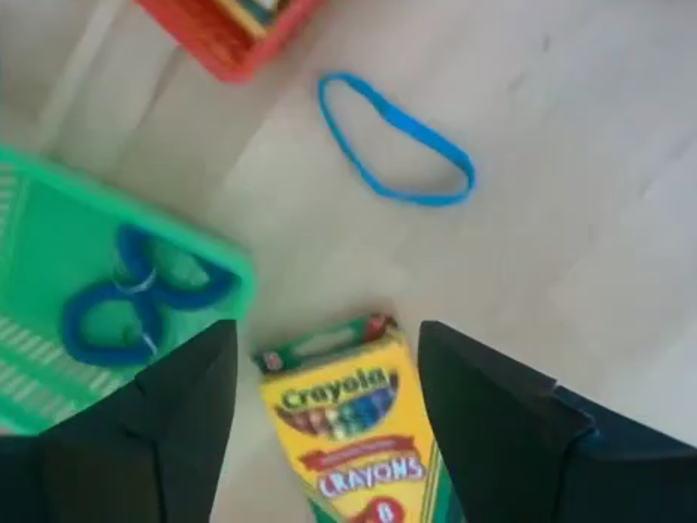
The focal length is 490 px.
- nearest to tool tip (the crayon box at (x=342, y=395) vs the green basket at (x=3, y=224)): crayon box
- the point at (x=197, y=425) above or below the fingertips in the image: below
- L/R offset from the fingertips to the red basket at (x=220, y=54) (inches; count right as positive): -1.2
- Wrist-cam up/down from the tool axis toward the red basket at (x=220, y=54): up
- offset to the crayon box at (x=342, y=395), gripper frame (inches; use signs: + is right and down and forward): (0.7, 3.1, 3.5)
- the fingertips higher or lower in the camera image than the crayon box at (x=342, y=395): higher
